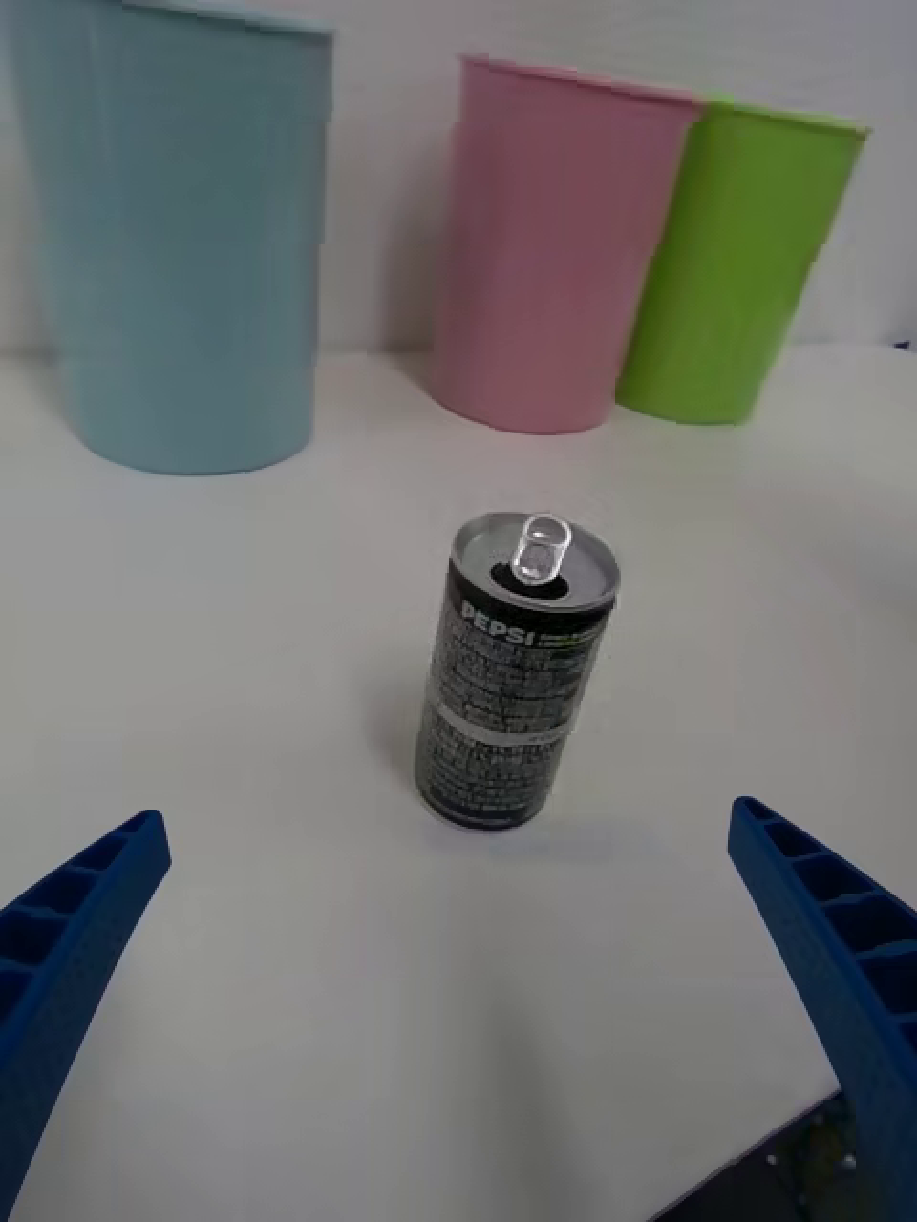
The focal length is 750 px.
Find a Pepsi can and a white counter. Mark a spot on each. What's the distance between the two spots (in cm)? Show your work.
Pepsi can: pixel (514, 669), depth ≈ 22.4 cm
White counter: pixel (285, 917), depth ≈ 23.0 cm
Offset in the image plane ≈ 10.4 cm
Depth offset = 23.0 - 22.4 = 0.6 cm
Total distance = √(offset in the image plane² + depth offset²) = √(10.4² + 0.6²) = 10.4 cm
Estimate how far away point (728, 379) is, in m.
0.609
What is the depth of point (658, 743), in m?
0.313
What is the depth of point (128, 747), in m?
0.274
